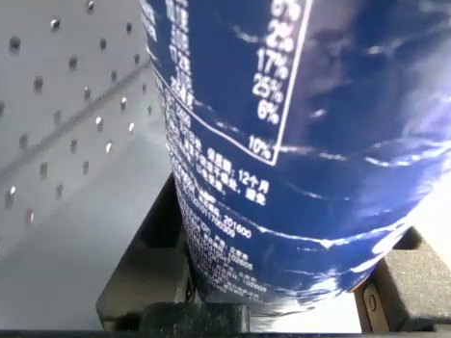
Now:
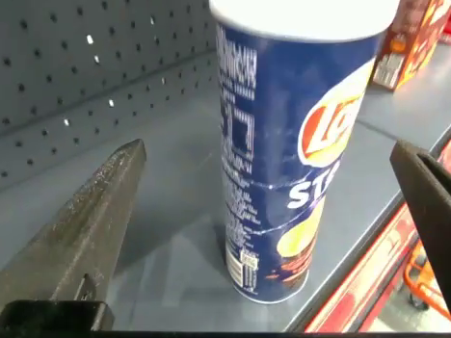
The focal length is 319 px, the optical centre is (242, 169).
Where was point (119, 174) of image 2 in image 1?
moved
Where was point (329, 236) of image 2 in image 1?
out of view
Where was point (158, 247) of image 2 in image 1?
out of view
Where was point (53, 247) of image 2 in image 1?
on the gripper
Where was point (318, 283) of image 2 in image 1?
out of view
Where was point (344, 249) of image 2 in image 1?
out of view
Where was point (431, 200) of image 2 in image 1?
on the gripper
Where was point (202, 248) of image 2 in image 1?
out of view
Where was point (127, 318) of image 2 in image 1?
out of view
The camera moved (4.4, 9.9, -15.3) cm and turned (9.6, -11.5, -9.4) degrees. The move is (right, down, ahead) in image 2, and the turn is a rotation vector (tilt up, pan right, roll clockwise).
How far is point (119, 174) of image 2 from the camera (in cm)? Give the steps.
Same point in image 1: it moved, so can't triangulate
Depth ~ 10.1 cm
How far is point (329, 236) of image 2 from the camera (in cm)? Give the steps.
Same point in image 1: out of view, so can't triangulate
Depth ~ 27.7 cm
